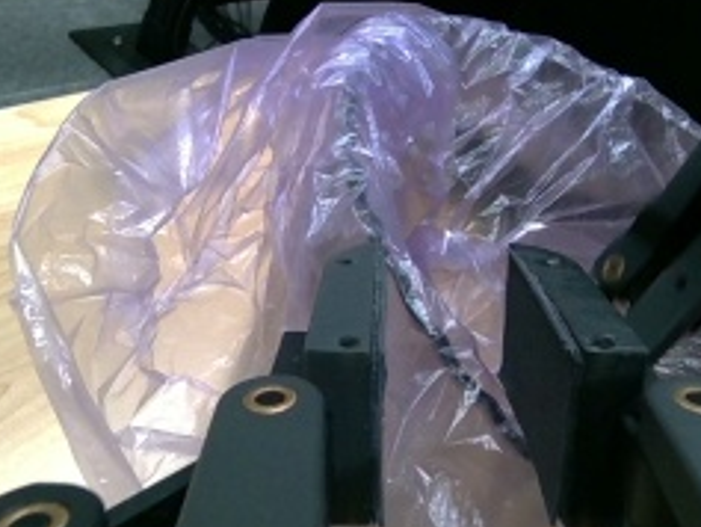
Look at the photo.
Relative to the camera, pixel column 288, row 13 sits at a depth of 5.1 feet.
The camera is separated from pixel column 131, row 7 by 6.1 feet.
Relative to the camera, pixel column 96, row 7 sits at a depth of 5.9 feet.
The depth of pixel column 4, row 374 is 1.1 feet.
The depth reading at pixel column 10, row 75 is 4.8 feet.
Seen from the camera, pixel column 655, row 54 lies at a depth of 3.5 feet.
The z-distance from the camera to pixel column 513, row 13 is 4.0 feet.
